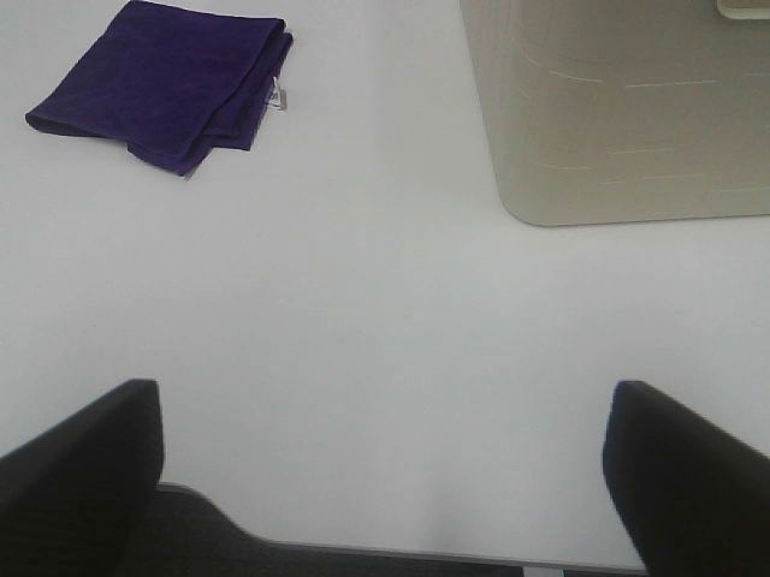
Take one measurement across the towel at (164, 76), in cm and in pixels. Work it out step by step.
Physical span: about 15.4 cm
Edge pixels: (87, 52), (264, 107)
Span in pixels = sqrt((264 - 87)^2 + (107 - 52)^2) = 185 px
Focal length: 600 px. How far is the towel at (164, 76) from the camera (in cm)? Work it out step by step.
Distance = focal length * physical span / span in pixels = 600 * 15.4 / 185 = 49.9 cm
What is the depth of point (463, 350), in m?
0.36
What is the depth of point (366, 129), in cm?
47.4
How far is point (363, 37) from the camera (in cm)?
54.0
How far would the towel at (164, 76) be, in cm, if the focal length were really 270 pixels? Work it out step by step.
Distance = focal length * physical span / span in pixels = 270 * 15.4 / 185 = 22.5 cm
